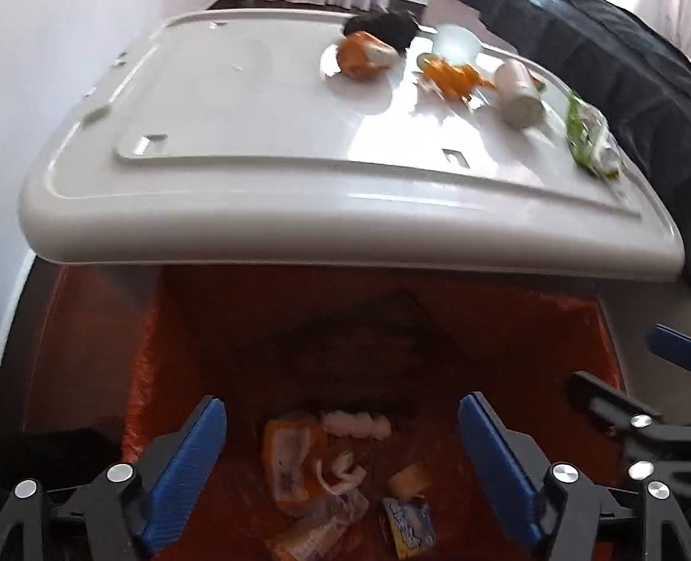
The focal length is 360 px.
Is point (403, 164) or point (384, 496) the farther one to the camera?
point (384, 496)

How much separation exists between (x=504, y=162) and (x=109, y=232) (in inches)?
11.76

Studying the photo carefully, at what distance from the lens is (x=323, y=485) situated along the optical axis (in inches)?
15.45

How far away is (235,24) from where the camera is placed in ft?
1.252

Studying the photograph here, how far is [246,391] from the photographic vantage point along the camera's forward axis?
1.296 feet

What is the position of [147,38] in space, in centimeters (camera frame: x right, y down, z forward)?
(-24.4, -31.0, 33.1)

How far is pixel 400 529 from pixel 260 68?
0.532 meters

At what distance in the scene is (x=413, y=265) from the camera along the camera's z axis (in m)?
0.215

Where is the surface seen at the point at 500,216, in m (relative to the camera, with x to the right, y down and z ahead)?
(0.104, -0.045, 0.229)

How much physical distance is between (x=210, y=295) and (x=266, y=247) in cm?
8.5

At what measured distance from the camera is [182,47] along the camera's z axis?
325 mm

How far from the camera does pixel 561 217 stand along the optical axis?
0.252 m

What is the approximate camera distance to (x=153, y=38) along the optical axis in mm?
335

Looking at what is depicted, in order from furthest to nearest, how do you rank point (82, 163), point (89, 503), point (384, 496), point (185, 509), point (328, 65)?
point (384, 496), point (328, 65), point (82, 163), point (185, 509), point (89, 503)

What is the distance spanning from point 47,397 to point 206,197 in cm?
51.2

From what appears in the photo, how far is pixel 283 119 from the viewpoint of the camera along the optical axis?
25.8 cm

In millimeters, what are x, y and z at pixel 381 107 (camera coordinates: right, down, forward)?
(31, -152, 294)

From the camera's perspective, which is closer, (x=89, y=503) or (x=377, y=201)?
(x=89, y=503)

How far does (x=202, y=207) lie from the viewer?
18.6cm

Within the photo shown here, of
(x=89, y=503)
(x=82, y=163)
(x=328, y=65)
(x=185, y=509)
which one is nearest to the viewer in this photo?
(x=89, y=503)

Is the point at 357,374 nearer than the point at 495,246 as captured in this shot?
No

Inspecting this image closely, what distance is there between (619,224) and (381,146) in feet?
0.779

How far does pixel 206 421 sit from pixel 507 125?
1.225ft
